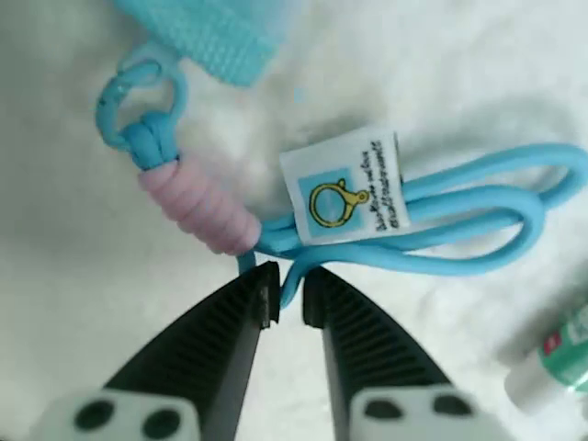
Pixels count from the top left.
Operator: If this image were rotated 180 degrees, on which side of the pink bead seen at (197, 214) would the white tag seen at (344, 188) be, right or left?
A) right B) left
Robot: B)
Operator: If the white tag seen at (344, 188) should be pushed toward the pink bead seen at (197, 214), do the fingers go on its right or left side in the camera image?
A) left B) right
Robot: B)
